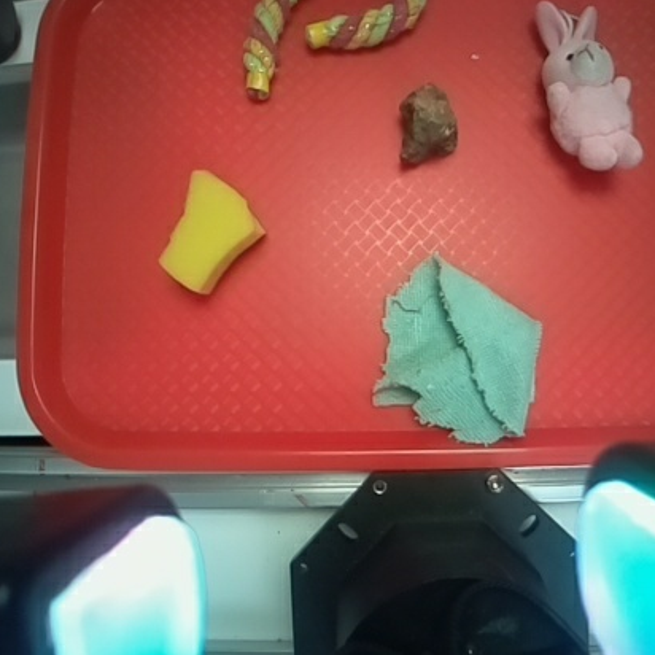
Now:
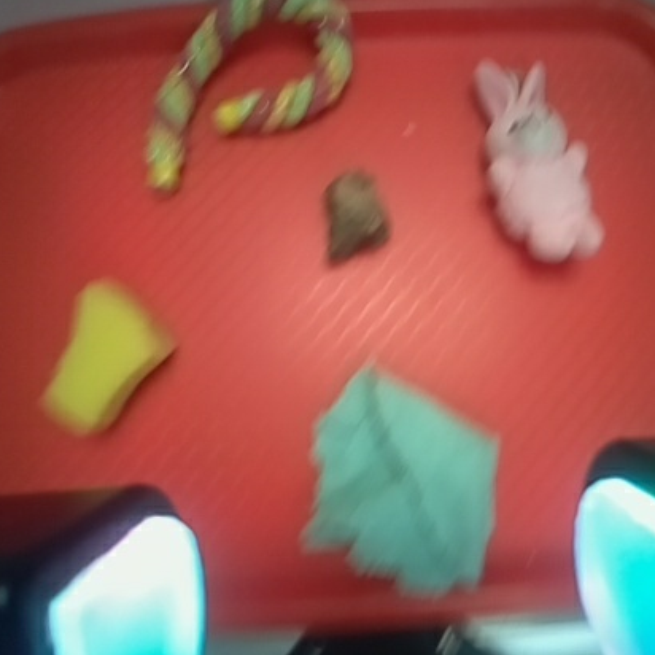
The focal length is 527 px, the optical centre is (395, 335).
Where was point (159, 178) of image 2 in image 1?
[254, 85]
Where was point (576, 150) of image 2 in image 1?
[622, 81]
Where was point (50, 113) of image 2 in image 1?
[155, 23]
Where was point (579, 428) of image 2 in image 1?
[610, 320]
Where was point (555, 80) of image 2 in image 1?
[605, 21]
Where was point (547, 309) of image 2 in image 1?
[589, 217]
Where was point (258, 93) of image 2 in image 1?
[343, 15]
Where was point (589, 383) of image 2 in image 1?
[621, 283]
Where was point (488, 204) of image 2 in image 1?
[544, 122]
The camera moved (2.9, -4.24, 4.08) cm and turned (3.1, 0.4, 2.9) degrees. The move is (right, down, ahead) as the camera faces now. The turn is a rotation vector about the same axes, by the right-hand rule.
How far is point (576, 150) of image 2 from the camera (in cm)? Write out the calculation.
Same point in image 1: (622, 81)
Lens distortion: too large to triangulate
Depth ≈ 23.7 cm
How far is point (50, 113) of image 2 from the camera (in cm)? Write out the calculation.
Same point in image 1: (155, 23)
Lens distortion: too large to triangulate
Depth ≈ 25.9 cm
